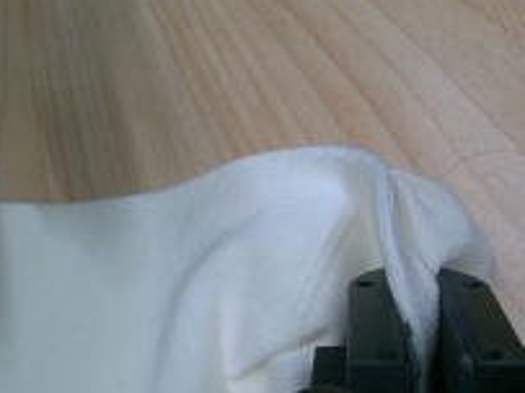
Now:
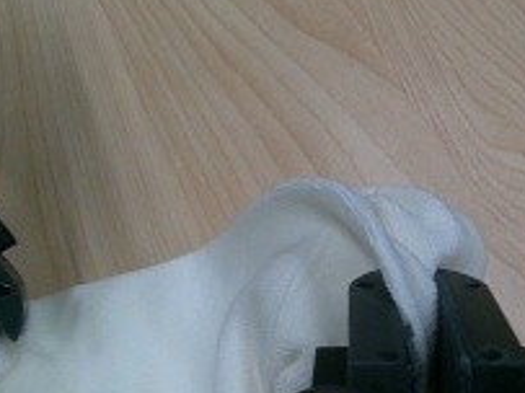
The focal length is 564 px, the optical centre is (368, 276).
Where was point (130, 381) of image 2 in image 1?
out of view
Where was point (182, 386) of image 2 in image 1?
out of view
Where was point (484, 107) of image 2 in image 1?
out of view
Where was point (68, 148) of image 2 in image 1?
[82, 112]
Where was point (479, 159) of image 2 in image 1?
out of view
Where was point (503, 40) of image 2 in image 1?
out of view
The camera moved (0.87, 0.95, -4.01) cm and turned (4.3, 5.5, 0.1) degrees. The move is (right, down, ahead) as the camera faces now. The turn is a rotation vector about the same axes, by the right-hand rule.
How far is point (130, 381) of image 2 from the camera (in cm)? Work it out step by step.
Same point in image 1: out of view, so can't triangulate
Estimated depth ≈ 12.3 cm
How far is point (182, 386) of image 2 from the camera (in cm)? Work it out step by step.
Same point in image 1: out of view, so can't triangulate
Estimated depth ≈ 12.3 cm
